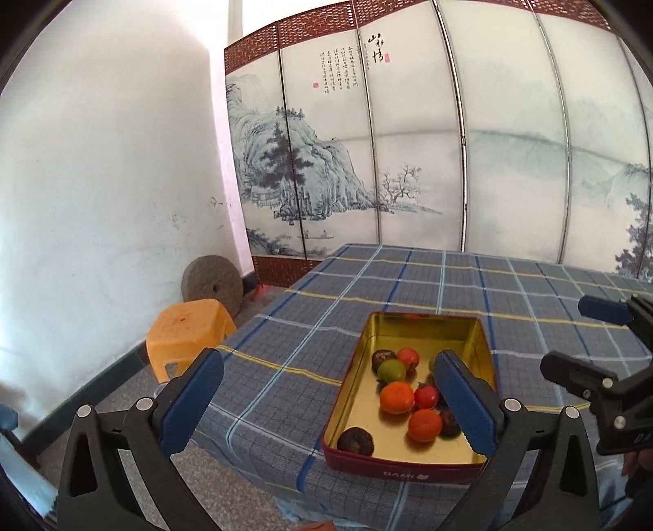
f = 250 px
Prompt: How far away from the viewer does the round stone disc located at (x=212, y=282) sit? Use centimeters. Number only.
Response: 154.2

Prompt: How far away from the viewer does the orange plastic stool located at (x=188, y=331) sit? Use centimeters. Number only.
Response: 73.6

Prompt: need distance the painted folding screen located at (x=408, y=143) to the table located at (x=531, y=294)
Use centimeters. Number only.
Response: 86.1

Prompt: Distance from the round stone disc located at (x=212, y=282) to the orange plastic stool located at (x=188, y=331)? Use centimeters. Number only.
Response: 87.0

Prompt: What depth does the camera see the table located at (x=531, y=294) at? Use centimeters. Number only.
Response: 43.5

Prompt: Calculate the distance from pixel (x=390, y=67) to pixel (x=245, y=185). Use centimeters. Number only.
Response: 119.3

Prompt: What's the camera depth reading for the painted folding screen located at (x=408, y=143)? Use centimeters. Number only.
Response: 99.2

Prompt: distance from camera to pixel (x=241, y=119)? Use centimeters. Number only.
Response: 136.6

